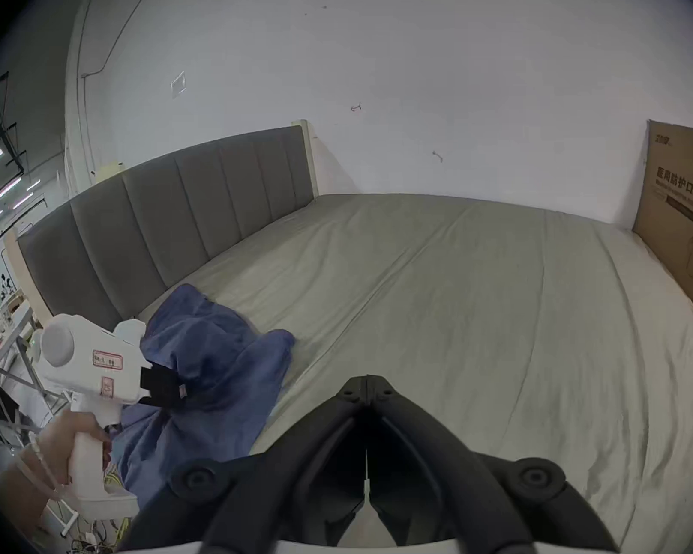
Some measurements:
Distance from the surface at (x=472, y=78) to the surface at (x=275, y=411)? 1.078 m
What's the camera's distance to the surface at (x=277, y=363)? 0.323 m
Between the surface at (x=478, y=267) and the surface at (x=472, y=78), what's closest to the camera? The surface at (x=478, y=267)
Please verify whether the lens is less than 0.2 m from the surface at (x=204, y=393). No
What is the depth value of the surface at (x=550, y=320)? 0.296 m
